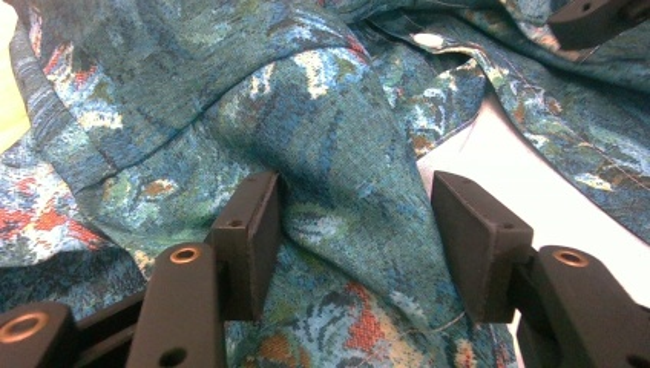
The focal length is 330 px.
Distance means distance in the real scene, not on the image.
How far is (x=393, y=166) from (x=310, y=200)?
2.4 centimetres

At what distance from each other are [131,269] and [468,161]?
111 millimetres

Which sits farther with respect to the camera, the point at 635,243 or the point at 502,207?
the point at 635,243

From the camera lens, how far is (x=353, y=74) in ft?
0.288

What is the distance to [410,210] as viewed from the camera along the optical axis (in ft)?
0.271

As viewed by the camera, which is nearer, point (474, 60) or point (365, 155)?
point (365, 155)

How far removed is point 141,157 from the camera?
0.322 feet

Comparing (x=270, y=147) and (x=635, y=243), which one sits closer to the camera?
(x=270, y=147)

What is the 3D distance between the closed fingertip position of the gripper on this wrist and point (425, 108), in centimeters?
4.6

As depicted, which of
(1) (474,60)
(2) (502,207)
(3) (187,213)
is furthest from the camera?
(1) (474,60)

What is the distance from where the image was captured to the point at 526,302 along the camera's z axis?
2.48 inches

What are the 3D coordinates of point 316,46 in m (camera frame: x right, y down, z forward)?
(-0.002, -0.036, 0.087)

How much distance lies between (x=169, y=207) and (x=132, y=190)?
0.50 inches

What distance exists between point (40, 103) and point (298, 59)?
95mm

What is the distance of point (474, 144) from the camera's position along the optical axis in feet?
0.386

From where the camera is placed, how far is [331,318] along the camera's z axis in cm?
8.5

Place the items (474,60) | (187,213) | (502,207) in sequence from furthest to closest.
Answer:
(474,60) → (187,213) → (502,207)

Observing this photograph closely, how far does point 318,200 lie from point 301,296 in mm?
26

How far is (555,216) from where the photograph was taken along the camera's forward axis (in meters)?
0.115

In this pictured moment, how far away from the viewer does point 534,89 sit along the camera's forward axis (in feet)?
0.469

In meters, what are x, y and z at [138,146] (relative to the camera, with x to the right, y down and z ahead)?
(-0.055, -0.011, 0.099)

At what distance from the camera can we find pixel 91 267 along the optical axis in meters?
0.094

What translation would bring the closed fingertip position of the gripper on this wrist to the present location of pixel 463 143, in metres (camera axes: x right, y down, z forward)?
(0.040, -0.021, 0.006)

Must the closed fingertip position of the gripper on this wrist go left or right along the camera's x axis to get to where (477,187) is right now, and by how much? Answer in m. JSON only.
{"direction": "right", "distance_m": 0.028}

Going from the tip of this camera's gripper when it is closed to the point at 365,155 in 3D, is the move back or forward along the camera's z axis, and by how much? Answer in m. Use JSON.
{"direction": "back", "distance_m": 0.028}

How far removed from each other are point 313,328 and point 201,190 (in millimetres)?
49

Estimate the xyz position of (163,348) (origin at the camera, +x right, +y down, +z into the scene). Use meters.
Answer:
(-0.023, 0.023, 0.047)
